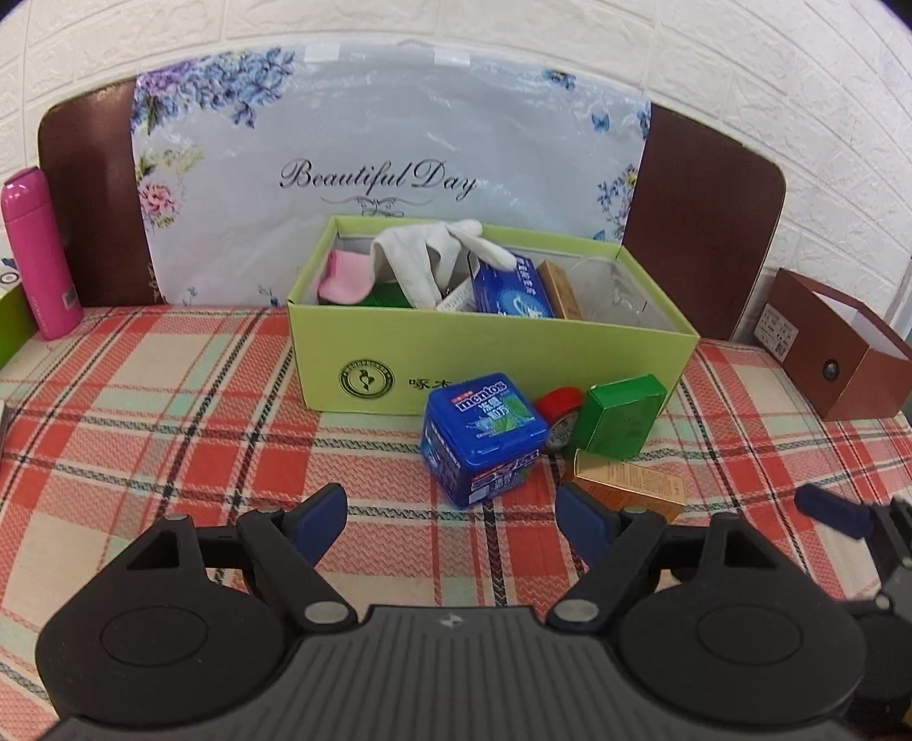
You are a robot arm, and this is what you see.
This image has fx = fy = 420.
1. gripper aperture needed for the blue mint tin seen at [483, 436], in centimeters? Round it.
7 centimeters
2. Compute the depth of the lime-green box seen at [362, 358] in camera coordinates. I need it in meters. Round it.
0.26 meters
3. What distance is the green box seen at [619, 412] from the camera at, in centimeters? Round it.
25 centimeters
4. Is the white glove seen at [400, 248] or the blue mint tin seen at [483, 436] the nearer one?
The blue mint tin
